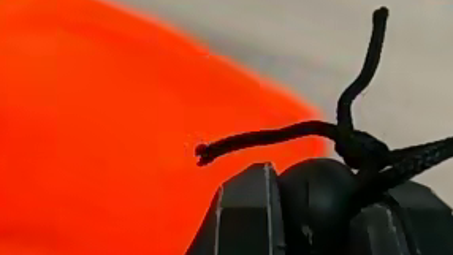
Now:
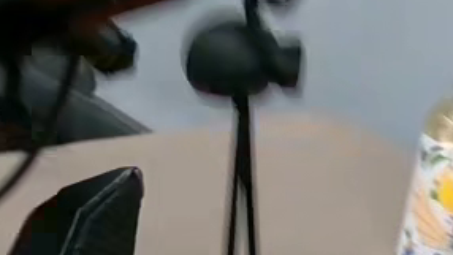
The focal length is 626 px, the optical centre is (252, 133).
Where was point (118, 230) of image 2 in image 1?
on the gripper
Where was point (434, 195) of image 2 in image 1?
out of view
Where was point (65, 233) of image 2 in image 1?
on the gripper
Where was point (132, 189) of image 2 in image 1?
on the gripper
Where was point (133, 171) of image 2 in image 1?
on the gripper
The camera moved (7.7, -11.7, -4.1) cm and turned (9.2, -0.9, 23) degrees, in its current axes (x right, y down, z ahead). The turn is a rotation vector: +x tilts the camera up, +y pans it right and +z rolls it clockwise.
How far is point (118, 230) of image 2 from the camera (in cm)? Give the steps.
In image 1: it moves with the camera, so can't triangulate
Estimated depth ≈ 8.8 cm
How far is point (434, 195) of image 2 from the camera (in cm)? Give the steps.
In image 1: out of view, so can't triangulate
Estimated depth ≈ 44.6 cm
